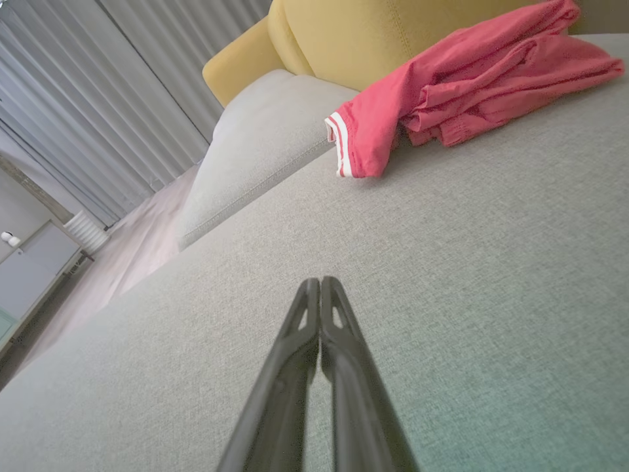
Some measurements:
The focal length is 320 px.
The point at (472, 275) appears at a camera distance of 0.18 metres.
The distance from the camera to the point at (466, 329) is 0.16 metres.
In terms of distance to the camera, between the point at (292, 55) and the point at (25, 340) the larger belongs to the point at (25, 340).
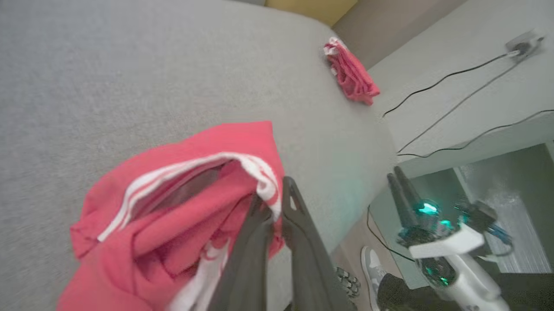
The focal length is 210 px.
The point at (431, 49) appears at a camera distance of 0.75 metres.
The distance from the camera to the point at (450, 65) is 0.73 metres.
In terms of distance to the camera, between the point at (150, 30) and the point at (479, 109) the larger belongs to the point at (479, 109).
